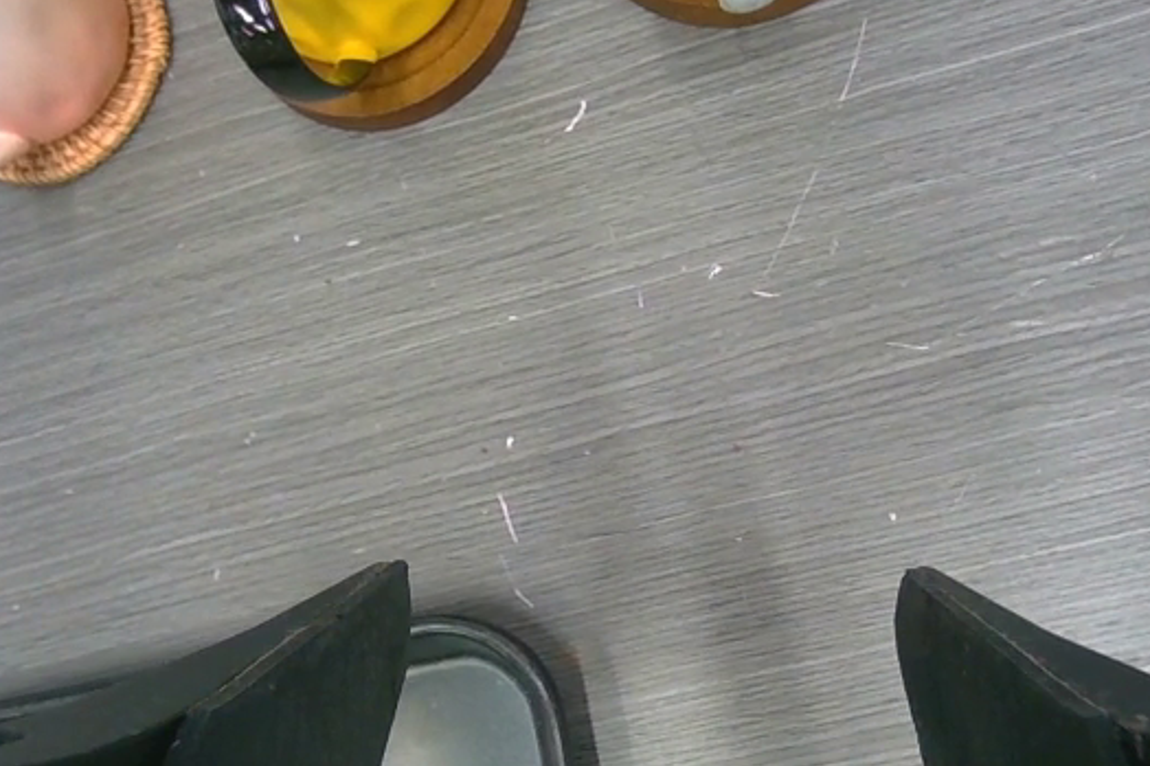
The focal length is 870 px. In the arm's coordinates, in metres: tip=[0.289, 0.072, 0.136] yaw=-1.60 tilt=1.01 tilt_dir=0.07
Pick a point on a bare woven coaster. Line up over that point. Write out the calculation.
Bare woven coaster: pixel (55, 163)
Going straight down, the gripper lands at: (718, 587)
Gap right in the picture ≈ -0.238 m
Gap up in the picture ≈ 0.153 m
Picture right, in the arm's axes = (cos(yaw), sin(yaw)) = (cos(-1.60), sin(-1.60)) = (-0.029, -1.000)
Picture up, in the arm's axes = (-sin(yaw), cos(yaw)) = (1.000, -0.029)
Move = gap right × picture right + gap up × picture up = -0.238 × (-0.029, -1.000) + 0.153 × (1.000, -0.029) = (0.160, 0.234) m
New position = tip + move = (0.289, 0.072) + (0.160, 0.234) = (0.449, 0.306) m
Distance to move = √(0.160² + 0.234²) = 0.283 m
Lined up already (within 0.02 m)? 0.283 ≥ 0.02, so no
